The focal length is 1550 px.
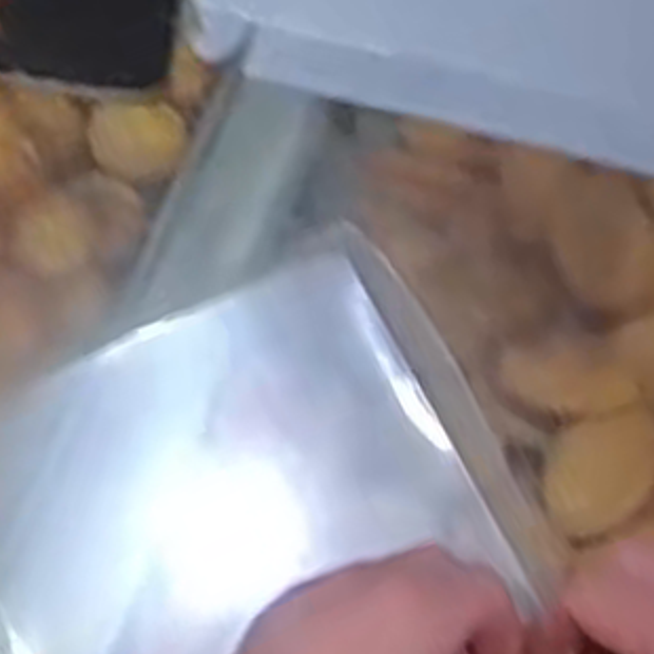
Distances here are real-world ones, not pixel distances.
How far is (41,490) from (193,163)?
21.7 centimetres

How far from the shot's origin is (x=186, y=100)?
933 mm

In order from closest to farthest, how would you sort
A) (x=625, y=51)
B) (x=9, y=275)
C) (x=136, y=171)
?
1. (x=625, y=51)
2. (x=9, y=275)
3. (x=136, y=171)

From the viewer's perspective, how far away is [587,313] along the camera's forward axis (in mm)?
851

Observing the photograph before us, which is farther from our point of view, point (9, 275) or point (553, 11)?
point (9, 275)

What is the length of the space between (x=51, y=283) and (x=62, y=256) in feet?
0.054

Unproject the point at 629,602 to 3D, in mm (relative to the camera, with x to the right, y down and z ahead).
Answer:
(96, 87, 509)

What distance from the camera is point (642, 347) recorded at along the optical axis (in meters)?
0.859

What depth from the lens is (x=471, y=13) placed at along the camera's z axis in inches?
26.09

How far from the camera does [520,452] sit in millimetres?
855

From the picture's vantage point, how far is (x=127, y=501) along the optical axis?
0.889m

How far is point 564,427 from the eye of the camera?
851 millimetres

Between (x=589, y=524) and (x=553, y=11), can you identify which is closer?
(x=553, y=11)

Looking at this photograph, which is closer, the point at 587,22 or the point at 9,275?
the point at 587,22

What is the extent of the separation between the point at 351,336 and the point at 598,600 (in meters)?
0.387

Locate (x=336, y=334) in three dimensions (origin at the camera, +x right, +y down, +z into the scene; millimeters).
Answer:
(5, 4, 889)

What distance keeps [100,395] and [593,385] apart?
0.894 ft

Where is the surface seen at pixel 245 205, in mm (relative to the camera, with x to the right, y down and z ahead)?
(-49, -74, 941)

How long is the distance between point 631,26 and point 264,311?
304mm

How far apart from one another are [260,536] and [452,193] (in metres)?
0.230

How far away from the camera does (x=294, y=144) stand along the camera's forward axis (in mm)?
938

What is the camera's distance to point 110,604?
889 millimetres

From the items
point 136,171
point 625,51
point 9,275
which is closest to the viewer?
point 625,51
